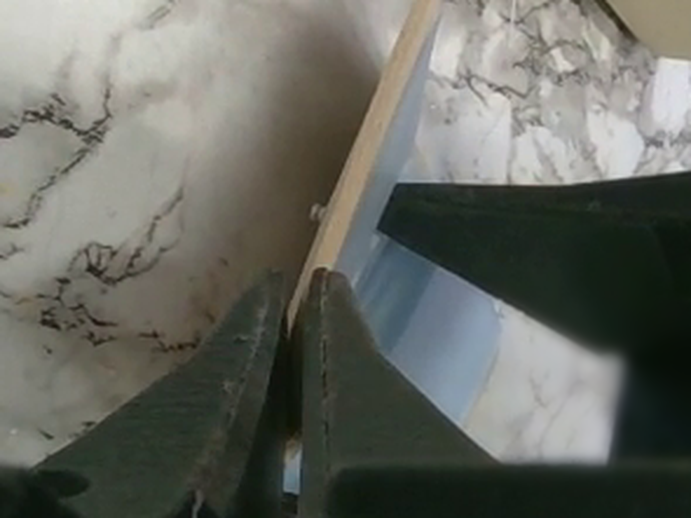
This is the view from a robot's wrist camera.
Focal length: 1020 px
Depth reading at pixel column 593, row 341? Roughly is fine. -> approx. 10 in
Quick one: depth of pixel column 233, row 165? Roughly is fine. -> approx. 8 in
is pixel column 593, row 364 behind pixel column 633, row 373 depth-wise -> yes
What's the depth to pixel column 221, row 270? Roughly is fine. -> approx. 8 in
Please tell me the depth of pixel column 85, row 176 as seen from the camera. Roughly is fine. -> approx. 6 in
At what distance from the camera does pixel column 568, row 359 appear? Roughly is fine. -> approx. 15 in
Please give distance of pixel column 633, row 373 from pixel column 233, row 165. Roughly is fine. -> approx. 4 in
